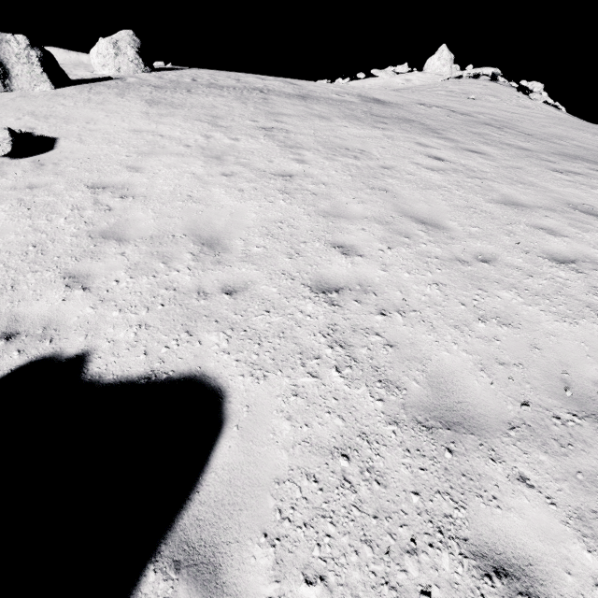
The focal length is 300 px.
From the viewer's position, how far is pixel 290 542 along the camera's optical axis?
89.7 inches

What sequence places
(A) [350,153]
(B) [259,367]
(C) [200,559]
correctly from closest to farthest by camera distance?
(C) [200,559]
(B) [259,367]
(A) [350,153]

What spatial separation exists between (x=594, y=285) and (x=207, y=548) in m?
6.11

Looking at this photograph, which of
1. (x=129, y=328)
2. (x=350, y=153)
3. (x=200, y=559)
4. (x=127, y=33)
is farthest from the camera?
(x=127, y=33)

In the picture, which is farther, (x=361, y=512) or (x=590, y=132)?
(x=590, y=132)

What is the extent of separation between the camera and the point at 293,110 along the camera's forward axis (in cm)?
1246

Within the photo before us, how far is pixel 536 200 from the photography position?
275 inches

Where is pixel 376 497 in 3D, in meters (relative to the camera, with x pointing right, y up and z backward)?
(0.64, -1.66, -2.50)

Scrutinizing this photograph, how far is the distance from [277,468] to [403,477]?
1.10 metres

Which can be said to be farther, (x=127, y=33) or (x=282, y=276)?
(x=127, y=33)

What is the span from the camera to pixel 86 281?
438 centimetres

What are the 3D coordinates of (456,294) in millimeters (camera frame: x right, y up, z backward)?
(2275, 61, -4320)

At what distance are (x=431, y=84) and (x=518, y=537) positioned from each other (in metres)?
35.2

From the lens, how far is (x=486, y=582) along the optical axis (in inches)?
84.0

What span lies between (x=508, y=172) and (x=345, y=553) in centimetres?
993

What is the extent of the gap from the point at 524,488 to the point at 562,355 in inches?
72.8

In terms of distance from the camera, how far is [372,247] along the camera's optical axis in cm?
515

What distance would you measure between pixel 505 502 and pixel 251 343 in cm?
281

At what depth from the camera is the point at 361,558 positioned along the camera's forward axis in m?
2.22

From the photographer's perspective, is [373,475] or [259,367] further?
[259,367]

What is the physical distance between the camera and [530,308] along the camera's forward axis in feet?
13.6

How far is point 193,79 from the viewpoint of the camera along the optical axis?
17.2 metres

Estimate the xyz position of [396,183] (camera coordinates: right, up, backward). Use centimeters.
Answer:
(236, 278, -721)
